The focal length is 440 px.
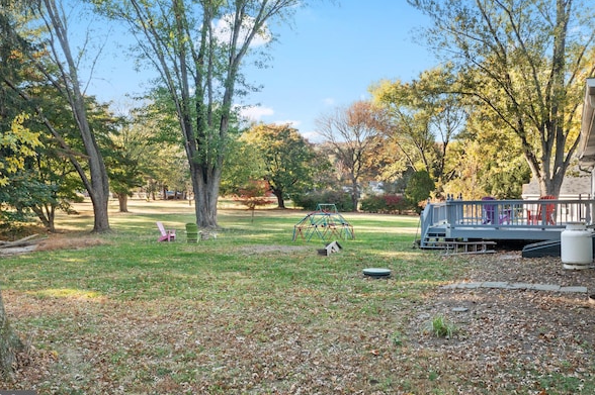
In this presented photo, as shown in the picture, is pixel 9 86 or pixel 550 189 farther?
pixel 550 189

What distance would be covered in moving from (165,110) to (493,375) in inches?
699

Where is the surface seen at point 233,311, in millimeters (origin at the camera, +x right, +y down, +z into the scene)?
(-933, 1659, 6404)

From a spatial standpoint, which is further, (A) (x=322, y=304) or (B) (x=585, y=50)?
(B) (x=585, y=50)

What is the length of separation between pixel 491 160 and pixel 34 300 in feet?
96.6

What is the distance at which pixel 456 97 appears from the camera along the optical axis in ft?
63.3

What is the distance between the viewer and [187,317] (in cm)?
612

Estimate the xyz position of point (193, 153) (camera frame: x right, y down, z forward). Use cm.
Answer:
(-458, -196, 1944)

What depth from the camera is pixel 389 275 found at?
29.7ft

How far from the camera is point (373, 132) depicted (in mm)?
42713

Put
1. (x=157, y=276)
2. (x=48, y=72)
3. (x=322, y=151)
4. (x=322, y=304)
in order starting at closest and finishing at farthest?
(x=322, y=304), (x=157, y=276), (x=48, y=72), (x=322, y=151)

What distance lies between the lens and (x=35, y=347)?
4770 millimetres

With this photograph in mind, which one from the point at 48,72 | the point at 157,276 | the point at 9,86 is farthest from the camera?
the point at 48,72

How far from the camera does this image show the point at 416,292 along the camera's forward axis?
7.58m

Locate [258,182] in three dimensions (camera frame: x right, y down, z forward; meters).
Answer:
(-3.12, -1.21, 35.29)

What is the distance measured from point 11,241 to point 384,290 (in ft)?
42.9

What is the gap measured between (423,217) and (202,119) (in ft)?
35.0

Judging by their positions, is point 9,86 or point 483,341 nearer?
point 483,341

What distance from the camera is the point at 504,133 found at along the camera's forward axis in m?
19.6

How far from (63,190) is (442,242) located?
689 inches

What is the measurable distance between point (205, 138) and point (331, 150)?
27.2 metres

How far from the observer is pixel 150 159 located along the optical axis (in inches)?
1320

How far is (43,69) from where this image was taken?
55.5ft
